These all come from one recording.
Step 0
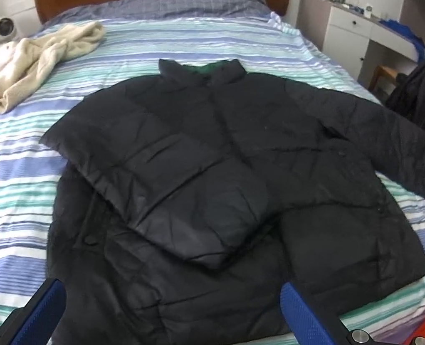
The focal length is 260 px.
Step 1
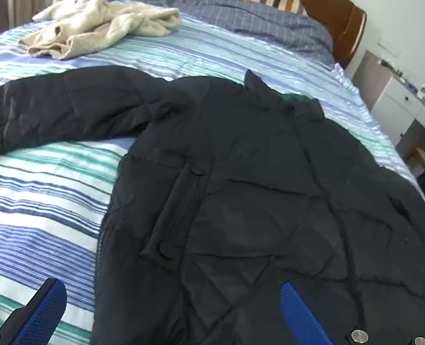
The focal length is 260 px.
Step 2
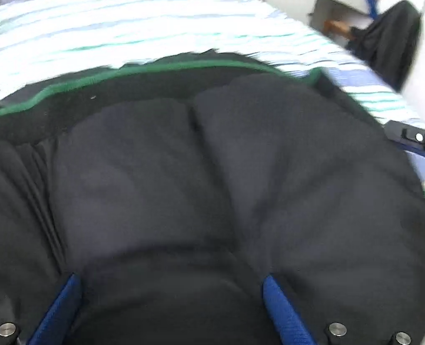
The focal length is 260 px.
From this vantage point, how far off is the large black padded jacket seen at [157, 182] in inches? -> 4.7
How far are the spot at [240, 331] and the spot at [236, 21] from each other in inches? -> 23.5
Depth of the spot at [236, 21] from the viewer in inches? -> 20.5
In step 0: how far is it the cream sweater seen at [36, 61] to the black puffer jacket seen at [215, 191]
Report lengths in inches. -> 30.2
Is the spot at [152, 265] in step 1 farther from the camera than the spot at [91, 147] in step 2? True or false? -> True
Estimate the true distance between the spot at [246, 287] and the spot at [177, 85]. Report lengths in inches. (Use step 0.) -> 17.8
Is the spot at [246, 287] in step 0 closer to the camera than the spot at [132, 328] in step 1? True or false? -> False
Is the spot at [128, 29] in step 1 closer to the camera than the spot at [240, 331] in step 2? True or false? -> False
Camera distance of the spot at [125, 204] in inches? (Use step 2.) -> 4.4
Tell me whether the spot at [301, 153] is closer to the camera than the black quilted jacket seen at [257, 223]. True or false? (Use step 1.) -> False
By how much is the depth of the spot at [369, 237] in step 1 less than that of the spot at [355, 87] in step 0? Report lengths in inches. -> 19.7
